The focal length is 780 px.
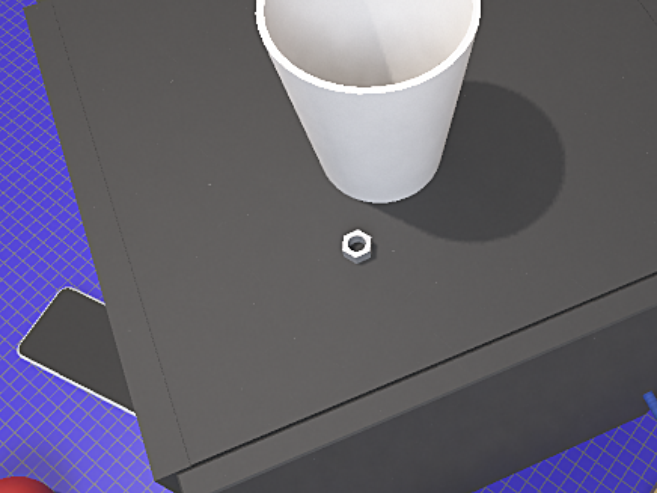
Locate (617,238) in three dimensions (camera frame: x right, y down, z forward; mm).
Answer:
(138, -4, 357)

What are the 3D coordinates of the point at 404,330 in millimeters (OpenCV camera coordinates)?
(35, 38, 348)

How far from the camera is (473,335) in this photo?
1.127ft

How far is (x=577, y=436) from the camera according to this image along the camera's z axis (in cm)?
59.3

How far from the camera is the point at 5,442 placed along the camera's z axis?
699mm

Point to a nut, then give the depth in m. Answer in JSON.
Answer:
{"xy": [357, 238], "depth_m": 0.368}

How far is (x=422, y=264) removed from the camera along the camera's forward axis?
0.362 metres

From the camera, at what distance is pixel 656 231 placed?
35.7 cm

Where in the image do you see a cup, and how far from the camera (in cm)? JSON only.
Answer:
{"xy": [371, 36], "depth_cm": 36.9}

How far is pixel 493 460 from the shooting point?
0.532 metres

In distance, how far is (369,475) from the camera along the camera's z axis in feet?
1.359

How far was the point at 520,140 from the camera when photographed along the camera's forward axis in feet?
1.272

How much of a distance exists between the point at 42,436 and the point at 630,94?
55.7 cm
